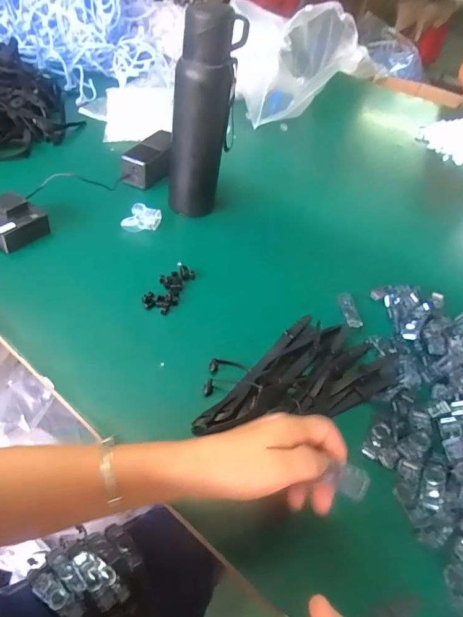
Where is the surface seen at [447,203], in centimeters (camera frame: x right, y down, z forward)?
(43.0, -21.1, 92.2)

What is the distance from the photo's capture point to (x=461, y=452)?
43.2 centimetres

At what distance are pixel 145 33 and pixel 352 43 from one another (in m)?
0.51

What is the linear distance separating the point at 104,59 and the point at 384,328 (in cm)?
93.8

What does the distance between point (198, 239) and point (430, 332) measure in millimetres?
366

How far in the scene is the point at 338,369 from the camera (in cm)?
48.7

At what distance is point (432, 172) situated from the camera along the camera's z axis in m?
0.97

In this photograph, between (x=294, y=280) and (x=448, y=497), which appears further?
(x=294, y=280)

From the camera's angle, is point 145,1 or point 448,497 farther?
point 145,1

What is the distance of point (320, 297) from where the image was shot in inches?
34.46

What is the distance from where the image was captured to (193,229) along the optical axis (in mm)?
690

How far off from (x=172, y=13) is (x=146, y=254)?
2.566 ft

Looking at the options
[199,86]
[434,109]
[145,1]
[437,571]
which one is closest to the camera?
[437,571]

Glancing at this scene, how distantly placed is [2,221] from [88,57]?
2.128 ft

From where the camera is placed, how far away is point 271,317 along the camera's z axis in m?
0.83

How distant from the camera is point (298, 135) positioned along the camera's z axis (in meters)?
0.98

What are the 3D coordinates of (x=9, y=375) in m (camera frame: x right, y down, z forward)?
(-0.601, 0.181, 1.041)

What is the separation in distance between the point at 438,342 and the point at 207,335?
39.8 centimetres

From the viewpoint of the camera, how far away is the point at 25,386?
1041mm

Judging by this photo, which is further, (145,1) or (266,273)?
(145,1)

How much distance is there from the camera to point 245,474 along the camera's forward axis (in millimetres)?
282

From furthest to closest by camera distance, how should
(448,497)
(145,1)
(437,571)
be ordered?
(145,1), (448,497), (437,571)

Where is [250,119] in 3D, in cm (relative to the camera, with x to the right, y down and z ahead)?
(3.8, -43.1, 97.6)
